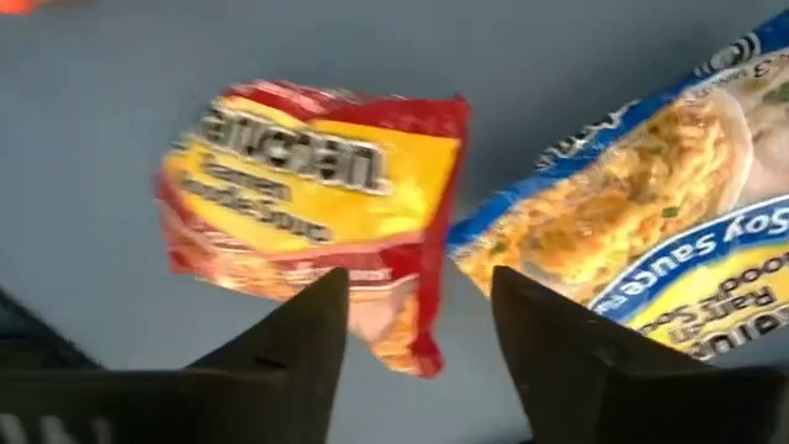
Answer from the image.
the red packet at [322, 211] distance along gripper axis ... 24 millimetres.
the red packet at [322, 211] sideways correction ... Left 33 millimetres.
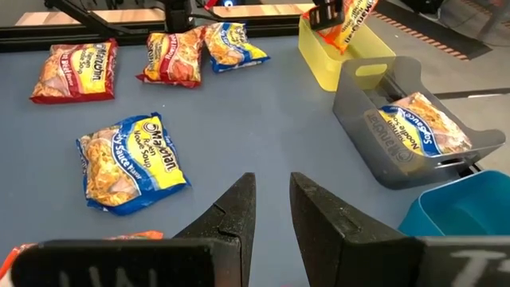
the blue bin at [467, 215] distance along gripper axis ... 172 millimetres.
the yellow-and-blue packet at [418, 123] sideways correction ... Right 217 millimetres.
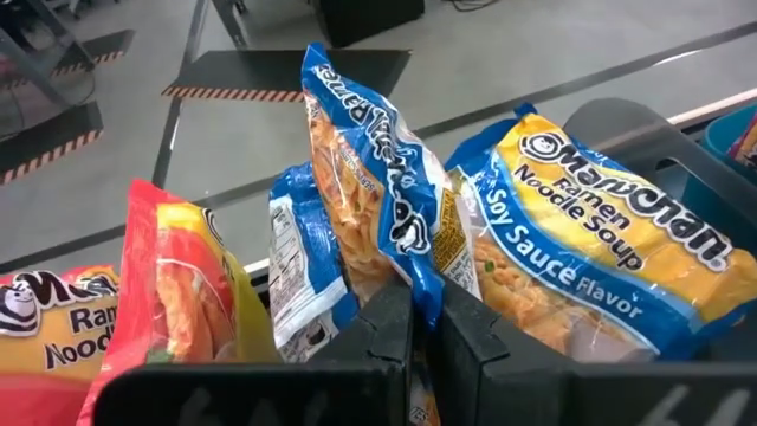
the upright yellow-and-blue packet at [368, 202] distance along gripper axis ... 9 millimetres.
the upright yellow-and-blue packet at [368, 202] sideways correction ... Left 14 millimetres.
